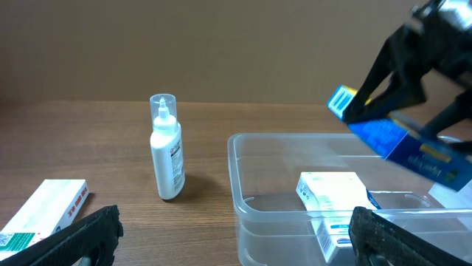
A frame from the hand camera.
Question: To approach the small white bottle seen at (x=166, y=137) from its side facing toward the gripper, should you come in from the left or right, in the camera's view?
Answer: right

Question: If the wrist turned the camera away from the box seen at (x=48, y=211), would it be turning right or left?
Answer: right

